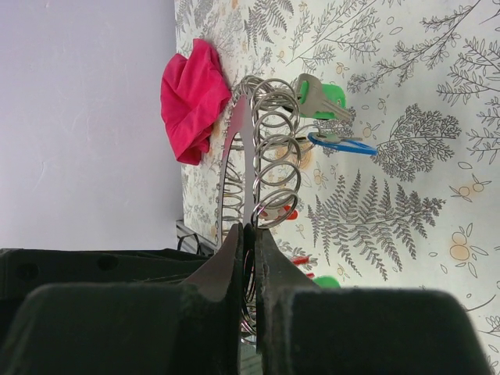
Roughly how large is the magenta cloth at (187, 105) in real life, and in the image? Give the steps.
Physical size ≈ 19.7 cm
Edge pixels: (171, 146), (212, 46)
Size in pixels = √((212 - 171)² + (146 - 46)²) = 108 px
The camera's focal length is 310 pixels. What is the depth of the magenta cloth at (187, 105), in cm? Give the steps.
Distance from the camera = focal length · physical size / size in pixels = 310 · 19.7 / 108 = 56.5 cm
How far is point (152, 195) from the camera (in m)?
0.843
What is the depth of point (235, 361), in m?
0.069
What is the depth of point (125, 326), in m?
0.031
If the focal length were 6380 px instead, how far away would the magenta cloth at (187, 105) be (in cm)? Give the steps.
Distance from the camera = focal length · physical size / size in pixels = 6380 · 19.7 / 108 = 1163.8 cm
